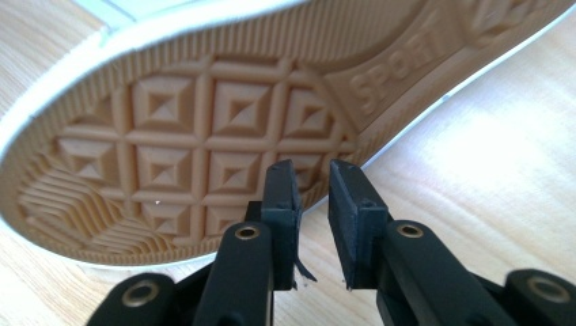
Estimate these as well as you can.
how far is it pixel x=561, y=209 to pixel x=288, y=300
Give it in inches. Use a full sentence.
The Euclidean distance from pixel x=561, y=209 to pixel x=288, y=300 measures 5.3 inches.

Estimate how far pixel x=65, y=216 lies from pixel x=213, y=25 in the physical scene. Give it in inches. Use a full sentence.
The actual distance between pixel x=213, y=25 and pixel x=65, y=216 is close to 3.1 inches.

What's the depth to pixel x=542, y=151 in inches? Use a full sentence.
Judging by eye, pixel x=542, y=151 is 5.6 inches from the camera.

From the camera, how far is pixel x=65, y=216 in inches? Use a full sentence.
Pixel x=65, y=216 has a depth from the camera of 3.8 inches.

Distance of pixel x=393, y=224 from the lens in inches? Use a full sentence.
The estimated depth of pixel x=393, y=224 from the camera is 2.8 inches.

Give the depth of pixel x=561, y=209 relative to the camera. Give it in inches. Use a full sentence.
The picture puts pixel x=561, y=209 at a depth of 5.4 inches.

